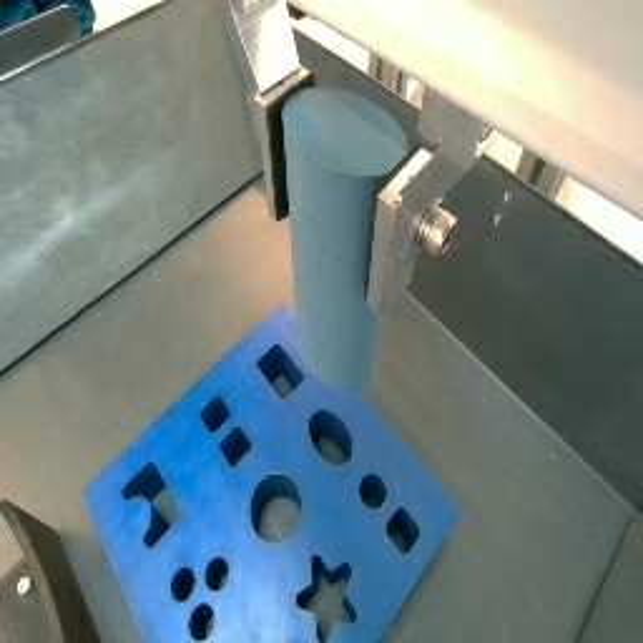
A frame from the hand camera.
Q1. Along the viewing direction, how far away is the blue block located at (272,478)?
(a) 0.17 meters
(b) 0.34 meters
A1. b

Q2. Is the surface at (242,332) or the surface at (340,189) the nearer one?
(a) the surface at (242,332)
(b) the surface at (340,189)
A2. b

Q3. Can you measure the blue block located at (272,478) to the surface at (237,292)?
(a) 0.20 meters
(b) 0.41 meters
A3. a

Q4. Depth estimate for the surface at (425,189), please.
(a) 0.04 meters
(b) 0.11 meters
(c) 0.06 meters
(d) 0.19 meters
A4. b

